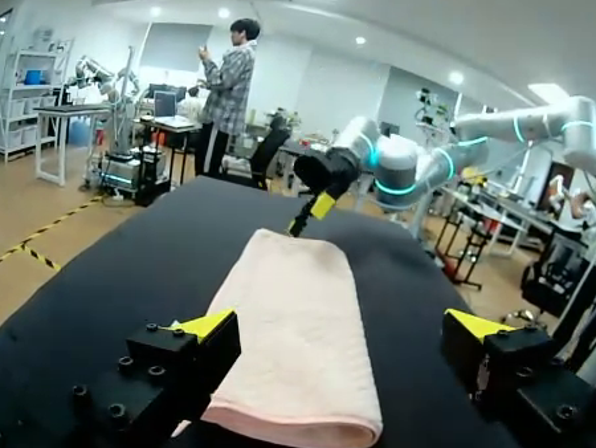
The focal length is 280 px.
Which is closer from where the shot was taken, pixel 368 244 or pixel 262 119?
pixel 368 244

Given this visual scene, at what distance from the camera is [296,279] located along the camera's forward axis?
392 millimetres

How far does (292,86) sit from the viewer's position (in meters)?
3.475

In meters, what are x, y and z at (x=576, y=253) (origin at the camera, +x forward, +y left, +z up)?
(1.855, -2.911, -0.388)

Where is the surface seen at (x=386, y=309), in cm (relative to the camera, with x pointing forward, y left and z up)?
(41.0, -13.4, -13.6)

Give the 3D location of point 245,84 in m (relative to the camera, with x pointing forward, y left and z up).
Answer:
(1.860, 0.412, 1.012)

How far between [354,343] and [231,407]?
0.161 metres

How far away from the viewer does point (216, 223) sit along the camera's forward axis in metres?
0.553

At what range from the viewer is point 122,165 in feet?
6.562

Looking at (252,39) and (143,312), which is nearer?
(143,312)

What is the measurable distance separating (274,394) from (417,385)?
17.5cm

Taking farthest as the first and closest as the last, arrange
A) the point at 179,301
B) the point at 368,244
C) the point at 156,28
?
the point at 156,28 > the point at 368,244 > the point at 179,301

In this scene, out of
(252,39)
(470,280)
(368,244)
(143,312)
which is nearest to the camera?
(143,312)

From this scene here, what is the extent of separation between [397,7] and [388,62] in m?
1.379

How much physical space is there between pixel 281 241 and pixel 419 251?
0.400 metres

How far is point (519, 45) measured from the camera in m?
1.578

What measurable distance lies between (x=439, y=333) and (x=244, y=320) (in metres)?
0.288

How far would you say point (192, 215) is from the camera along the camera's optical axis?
1.828 ft

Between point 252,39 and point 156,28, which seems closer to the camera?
point 252,39

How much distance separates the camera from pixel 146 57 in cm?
350.1

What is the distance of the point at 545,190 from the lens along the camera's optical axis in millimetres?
3540

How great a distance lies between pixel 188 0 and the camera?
2.277m

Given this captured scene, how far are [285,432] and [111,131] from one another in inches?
106.64
